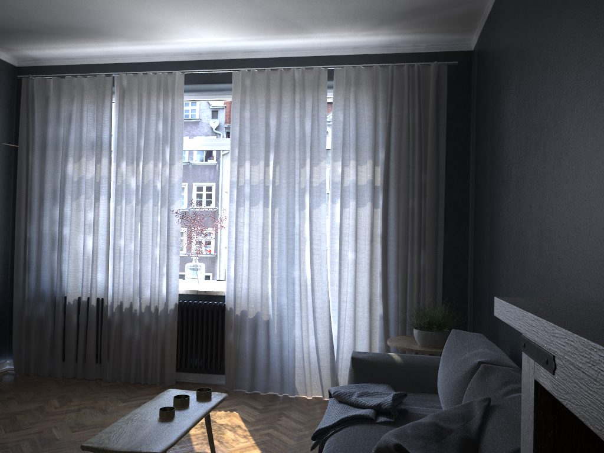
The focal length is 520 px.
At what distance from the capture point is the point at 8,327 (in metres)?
5.07

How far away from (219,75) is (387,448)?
13.1 ft

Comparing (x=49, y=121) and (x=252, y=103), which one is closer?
(x=252, y=103)

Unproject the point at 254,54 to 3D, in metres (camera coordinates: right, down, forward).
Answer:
(-0.43, -1.63, 4.72)

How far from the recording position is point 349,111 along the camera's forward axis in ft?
14.4

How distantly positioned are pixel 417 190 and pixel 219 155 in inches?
75.8

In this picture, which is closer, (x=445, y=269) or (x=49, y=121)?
(x=445, y=269)

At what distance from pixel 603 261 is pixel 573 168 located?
45 centimetres

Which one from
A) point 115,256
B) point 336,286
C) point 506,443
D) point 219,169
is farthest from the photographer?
point 219,169

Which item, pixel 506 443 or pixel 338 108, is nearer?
pixel 506 443

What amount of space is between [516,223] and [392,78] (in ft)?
6.47

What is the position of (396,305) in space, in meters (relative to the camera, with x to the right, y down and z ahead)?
(0.78, 0.58, 4.32)

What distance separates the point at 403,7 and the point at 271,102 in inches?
52.7

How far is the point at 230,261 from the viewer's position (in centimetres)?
453

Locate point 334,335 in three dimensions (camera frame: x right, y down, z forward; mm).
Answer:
(275, 848, 4387)

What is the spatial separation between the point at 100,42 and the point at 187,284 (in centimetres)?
226

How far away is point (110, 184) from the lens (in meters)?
4.71

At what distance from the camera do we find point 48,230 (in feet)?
15.8

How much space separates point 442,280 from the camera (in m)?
4.28

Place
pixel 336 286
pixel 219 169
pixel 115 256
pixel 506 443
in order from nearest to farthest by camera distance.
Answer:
1. pixel 506 443
2. pixel 336 286
3. pixel 115 256
4. pixel 219 169

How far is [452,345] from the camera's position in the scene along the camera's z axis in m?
2.83

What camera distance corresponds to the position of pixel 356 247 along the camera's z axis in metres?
4.34

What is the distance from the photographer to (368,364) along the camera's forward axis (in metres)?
3.17
